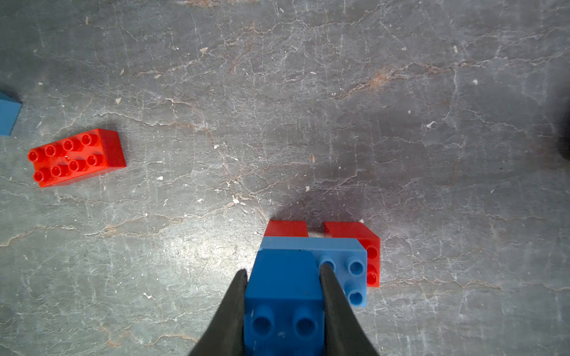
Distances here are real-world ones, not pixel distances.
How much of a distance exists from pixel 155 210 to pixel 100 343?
0.133 m

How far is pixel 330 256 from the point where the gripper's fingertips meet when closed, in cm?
3.6

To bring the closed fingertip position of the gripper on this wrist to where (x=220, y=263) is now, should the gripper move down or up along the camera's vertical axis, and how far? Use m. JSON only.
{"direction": "down", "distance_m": 0.027}

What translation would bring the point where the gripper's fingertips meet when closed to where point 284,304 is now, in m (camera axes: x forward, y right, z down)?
(-0.026, 0.001, -0.008)

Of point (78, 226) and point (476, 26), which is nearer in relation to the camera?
point (476, 26)

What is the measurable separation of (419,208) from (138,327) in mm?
277

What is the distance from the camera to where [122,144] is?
0.184m

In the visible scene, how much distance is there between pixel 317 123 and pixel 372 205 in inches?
3.23

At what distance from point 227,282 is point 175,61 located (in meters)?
0.193

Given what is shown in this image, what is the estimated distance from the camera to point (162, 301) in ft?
0.612

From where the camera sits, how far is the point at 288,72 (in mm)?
174

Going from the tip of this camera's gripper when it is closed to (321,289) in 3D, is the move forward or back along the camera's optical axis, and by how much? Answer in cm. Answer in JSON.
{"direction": "back", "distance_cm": 2.0}

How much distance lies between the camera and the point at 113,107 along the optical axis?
0.184m

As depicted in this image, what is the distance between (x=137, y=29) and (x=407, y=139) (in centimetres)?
25.6

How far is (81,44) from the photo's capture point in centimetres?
18.3

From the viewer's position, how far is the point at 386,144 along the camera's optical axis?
0.172 meters

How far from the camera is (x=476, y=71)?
166 millimetres

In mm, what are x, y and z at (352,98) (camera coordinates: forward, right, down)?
(172, 62, -60)

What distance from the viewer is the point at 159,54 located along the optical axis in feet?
0.589

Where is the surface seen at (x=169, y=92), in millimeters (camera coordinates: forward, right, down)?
(180, -101, -68)

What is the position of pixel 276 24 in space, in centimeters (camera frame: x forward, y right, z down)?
(17.3, -0.3, -12.0)

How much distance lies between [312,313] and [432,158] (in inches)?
6.55

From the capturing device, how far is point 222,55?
0.579ft

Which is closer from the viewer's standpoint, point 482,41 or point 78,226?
point 482,41
